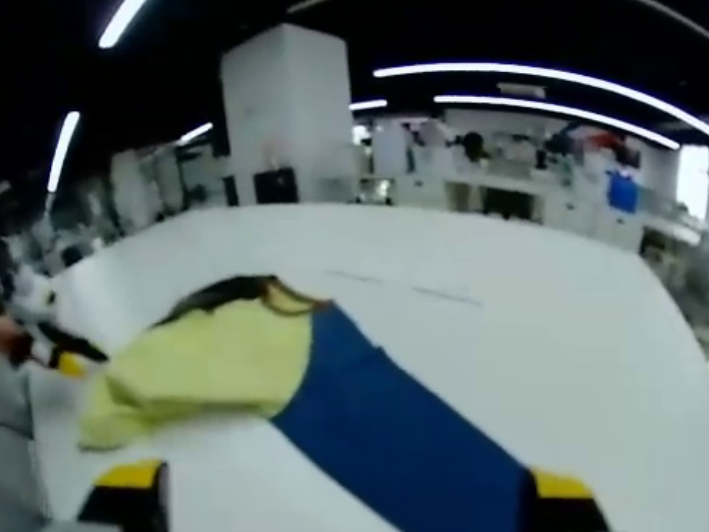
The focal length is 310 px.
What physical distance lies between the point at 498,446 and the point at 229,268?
25.41 inches

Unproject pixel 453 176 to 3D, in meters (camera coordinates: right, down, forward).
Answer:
(0.800, -0.755, 2.364)

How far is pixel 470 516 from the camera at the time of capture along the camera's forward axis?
6.03 inches

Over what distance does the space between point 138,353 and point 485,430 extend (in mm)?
406

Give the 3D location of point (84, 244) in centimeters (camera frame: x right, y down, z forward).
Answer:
(-452.4, -66.4, 373.6)

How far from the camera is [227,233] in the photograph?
103.9 centimetres

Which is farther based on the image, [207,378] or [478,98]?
[478,98]

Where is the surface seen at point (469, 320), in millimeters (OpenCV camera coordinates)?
(161, 71, 403)

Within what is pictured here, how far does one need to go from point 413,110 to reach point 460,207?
156.42 inches

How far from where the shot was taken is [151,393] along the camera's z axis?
0.240 metres

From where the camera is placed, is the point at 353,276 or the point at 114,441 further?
the point at 353,276

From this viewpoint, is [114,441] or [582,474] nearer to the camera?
[582,474]

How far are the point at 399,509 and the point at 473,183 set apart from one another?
8.217ft

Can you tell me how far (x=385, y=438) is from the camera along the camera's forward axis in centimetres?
23.2

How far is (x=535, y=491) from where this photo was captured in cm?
6.6

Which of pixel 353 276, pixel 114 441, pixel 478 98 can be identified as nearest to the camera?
pixel 114 441

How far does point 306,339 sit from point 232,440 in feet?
0.552

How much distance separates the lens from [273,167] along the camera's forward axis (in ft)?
9.372

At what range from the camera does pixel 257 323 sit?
42.4 cm

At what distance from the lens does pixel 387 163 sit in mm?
2526

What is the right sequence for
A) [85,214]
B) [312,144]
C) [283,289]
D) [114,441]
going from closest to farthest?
[114,441]
[283,289]
[312,144]
[85,214]

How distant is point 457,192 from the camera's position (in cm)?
256.4

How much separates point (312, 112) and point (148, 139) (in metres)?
3.911
